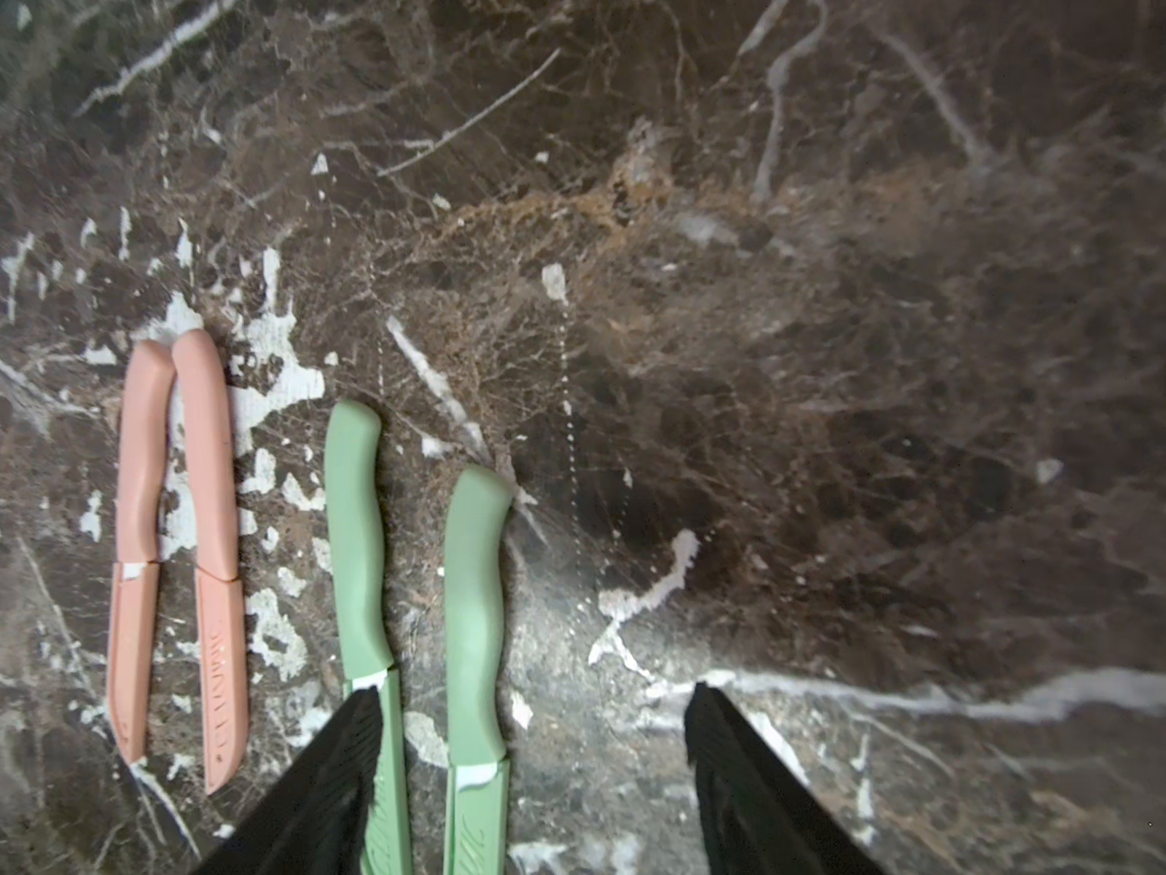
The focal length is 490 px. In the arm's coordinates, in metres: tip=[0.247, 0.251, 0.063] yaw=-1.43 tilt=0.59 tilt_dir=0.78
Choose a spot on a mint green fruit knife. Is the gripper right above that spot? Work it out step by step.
Mint green fruit knife: pixel (354, 429)
Spot straight below the gripper: (600, 624)
Offset right in the picture ≈ -0.078 m
Offset up in the picture ≈ 0.054 m
Picture right, in the arm's axes = (cos(yaw), sin(yaw)) = (cos(-1.43), sin(-1.43)) = (0.140, -0.990)
Picture up, in the arm's axes = (-sin(yaw), cos(yaw)) = (0.990, 0.140)
Move = offset right × picture right + offset up × picture up = -0.078 × (0.140, -0.990) + 0.054 × (0.990, 0.140) = (0.043, 0.085) m
New position = tip + move = (0.247, 0.251) + (0.043, 0.085) = (0.290, 0.336) m
Distance to move = √(0.043² + 0.085²) = 0.095 m
Lined up (within 0.02 m)? 0.095 ≥ 0.02, so no
